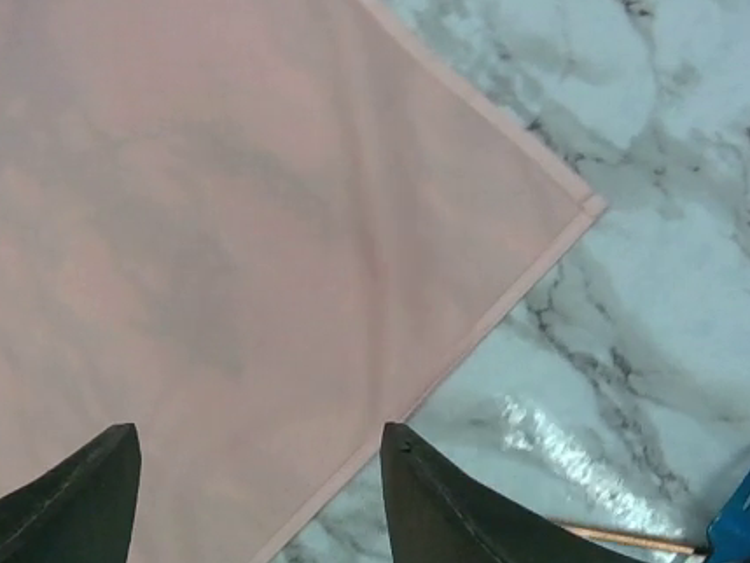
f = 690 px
Query: Forward gap along the approach axis between gripper tips and the cloth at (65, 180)? A rough figure will do.
Result: That'd be 232 mm.
Query: Tell me which way, left or right, the TCP should go for the cloth.
Result: Left, judging by the image.
